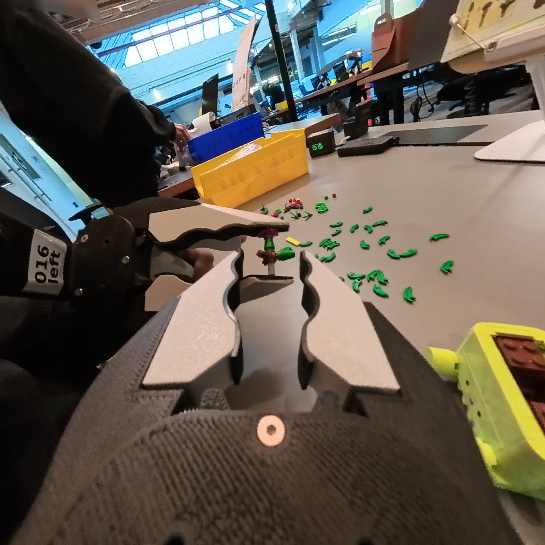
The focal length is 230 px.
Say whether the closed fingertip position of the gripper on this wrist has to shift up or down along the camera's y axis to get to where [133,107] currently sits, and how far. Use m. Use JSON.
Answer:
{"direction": "up", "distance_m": 0.474}

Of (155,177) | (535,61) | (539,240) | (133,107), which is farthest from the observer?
(155,177)

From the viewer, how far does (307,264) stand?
0.390 ft

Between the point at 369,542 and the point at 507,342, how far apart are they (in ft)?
0.43

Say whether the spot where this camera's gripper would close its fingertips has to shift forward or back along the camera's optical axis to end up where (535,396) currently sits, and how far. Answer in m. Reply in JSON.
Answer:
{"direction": "back", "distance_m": 0.041}

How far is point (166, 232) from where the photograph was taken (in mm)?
161

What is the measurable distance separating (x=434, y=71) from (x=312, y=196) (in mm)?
1902

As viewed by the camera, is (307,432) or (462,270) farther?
(462,270)

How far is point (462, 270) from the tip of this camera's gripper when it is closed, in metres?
0.19

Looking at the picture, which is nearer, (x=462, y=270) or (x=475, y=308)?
(x=475, y=308)

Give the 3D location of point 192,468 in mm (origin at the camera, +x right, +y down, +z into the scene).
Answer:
(-15, 38, 44)

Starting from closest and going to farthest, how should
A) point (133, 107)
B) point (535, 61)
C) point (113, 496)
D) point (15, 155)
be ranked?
1. point (113, 496)
2. point (535, 61)
3. point (133, 107)
4. point (15, 155)

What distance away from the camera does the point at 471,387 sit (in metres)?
0.12

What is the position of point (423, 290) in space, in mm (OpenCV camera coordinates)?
(138, 16, 208)

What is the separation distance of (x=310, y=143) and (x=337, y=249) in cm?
54.0

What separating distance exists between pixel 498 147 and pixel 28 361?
2.176 feet

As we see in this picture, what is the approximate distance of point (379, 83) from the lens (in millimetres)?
1954

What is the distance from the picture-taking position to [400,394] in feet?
0.20

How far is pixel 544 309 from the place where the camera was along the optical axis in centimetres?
16.3

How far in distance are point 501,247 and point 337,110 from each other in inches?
147.81

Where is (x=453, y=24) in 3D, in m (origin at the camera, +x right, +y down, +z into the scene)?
(0.253, -0.347, 0.319)

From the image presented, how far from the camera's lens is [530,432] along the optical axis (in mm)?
87

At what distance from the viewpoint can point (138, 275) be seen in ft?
0.53

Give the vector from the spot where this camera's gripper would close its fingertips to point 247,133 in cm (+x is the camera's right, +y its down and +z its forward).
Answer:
(-9.8, -52.3, 73.0)

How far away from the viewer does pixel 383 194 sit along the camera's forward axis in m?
0.38

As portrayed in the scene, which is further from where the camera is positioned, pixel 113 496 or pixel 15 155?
pixel 15 155

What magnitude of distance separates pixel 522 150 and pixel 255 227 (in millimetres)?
447
